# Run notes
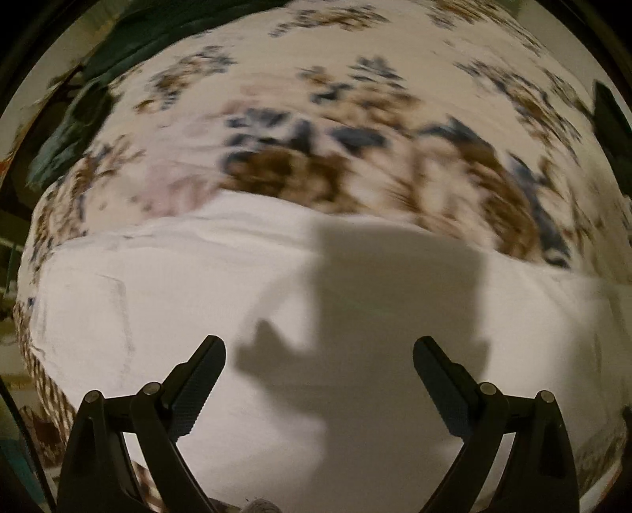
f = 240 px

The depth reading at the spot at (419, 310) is 141 millimeters.
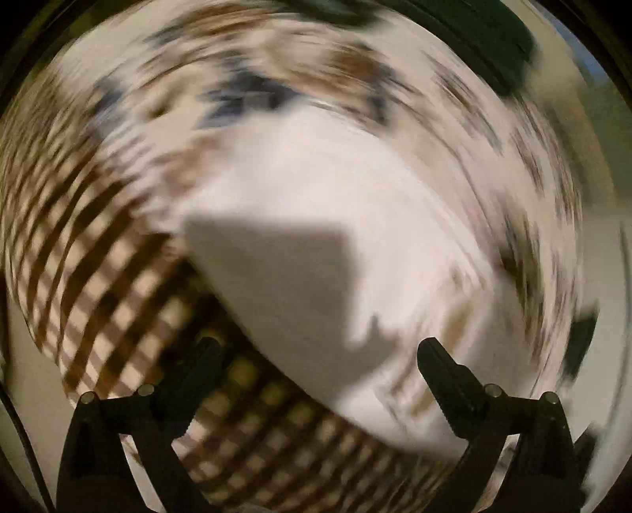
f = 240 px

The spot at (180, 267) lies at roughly 150 millimeters from the camera.
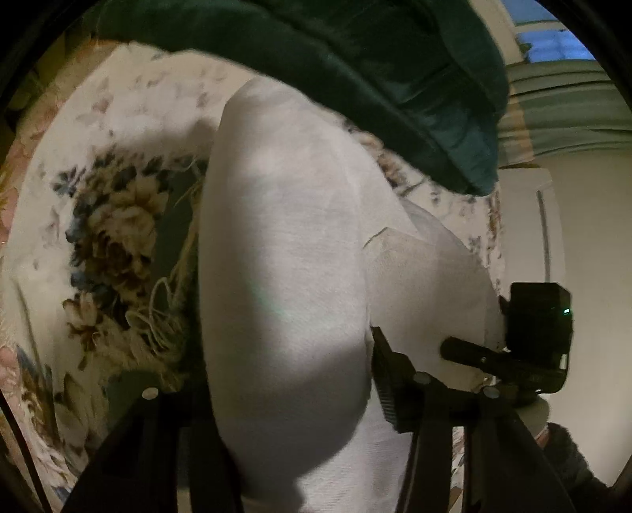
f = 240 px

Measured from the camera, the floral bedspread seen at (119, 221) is 156 millimeters away.
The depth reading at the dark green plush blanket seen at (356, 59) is 210 millimeters.
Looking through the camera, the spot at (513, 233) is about 1226 millimeters away.
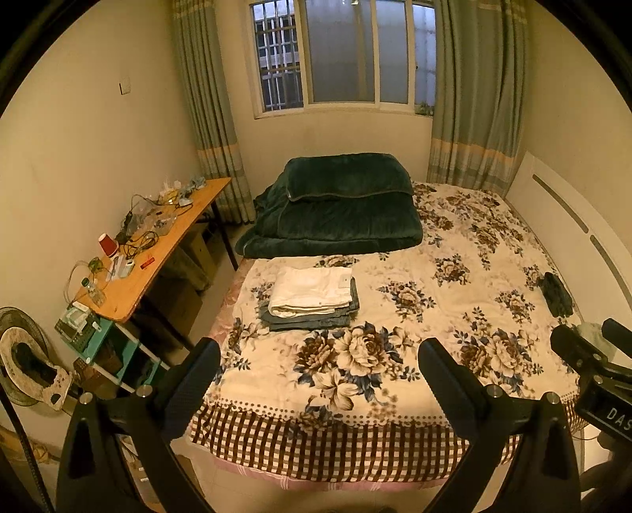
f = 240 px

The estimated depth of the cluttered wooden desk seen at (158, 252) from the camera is 933 millimeters.
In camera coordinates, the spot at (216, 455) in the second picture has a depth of 141 millimeters.
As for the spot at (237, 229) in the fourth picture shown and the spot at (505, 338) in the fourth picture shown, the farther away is the spot at (237, 229) in the fourth picture shown.
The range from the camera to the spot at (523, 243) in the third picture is 1165 millimeters.
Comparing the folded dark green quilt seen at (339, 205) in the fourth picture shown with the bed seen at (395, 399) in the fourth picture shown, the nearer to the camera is the bed.
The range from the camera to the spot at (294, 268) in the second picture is 180 millimeters.
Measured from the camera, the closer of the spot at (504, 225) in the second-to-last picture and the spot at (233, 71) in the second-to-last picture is the spot at (233, 71) in the second-to-last picture.
